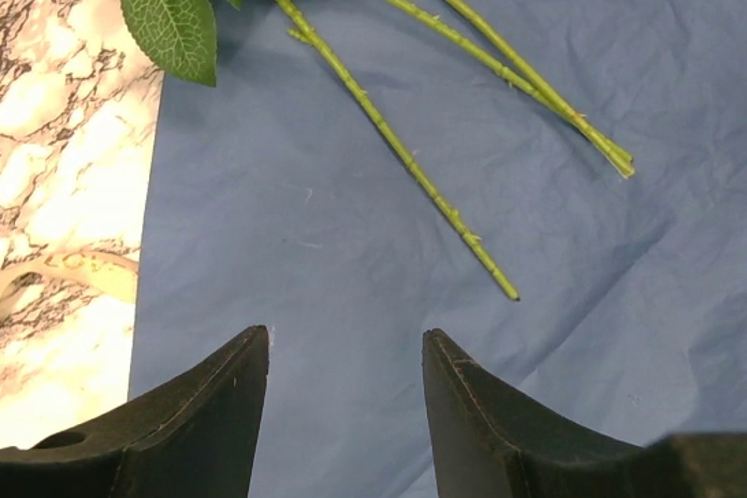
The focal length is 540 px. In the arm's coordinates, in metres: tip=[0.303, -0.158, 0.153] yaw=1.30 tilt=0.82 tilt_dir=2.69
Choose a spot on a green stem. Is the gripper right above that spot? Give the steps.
Green stem: pixel (305, 33)
Where the gripper would land: (306, 288)
Error right in the picture: about 0.001 m
Error up in the picture: about 0.128 m
Picture right, in the arm's axes = (cos(yaw), sin(yaw)) = (cos(1.30), sin(1.30)) = (0.267, 0.964)
Picture up, in the arm's axes = (-sin(yaw), cos(yaw)) = (-0.964, 0.267)
Move = error right * picture right + error up * picture up = 0.001 * (0.267, 0.964) + 0.128 * (-0.964, 0.267) = (-0.123, 0.035) m
Goal = tip + move = (0.303, -0.158) + (-0.123, 0.035) = (0.180, -0.123) m
Distance to move = sqrt((-0.123)^2 + 0.035^2) = 0.128 m
Lined up (within 0.02 m)? 0.128 >= 0.02, so no
